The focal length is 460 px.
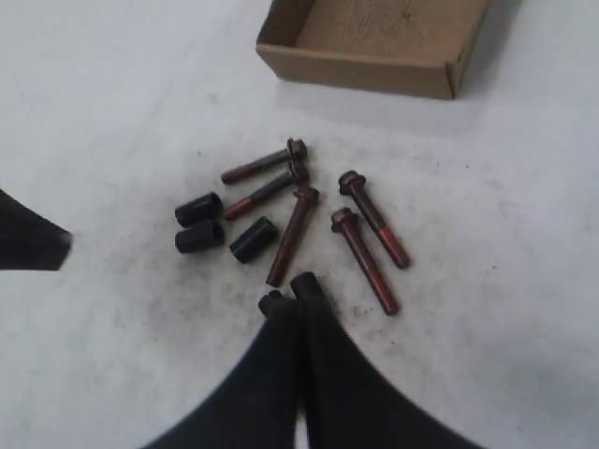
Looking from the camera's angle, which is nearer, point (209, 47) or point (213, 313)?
point (213, 313)

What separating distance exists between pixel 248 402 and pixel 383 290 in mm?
219

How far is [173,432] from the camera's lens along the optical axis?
0.063 metres

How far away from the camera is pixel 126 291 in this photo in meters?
0.371

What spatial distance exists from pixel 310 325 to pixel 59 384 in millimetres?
349

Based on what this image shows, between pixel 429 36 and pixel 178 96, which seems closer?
pixel 429 36

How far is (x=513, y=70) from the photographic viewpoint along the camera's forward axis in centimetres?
31.0

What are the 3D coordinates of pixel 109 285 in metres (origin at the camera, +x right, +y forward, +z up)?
(-0.159, 0.381, -0.068)

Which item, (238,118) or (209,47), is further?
(209,47)

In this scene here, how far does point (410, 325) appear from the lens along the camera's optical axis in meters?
0.275

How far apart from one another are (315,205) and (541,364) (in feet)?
0.548

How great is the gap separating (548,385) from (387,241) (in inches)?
4.47

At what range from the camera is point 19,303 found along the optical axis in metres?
0.416

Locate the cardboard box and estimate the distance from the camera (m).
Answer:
[356,70], 0.327 m

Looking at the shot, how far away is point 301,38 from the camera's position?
393 mm

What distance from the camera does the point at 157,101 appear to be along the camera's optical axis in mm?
440

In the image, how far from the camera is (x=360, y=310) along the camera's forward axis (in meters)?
0.290

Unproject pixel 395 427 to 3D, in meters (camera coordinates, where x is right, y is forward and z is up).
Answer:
(0.013, 0.064, -0.031)
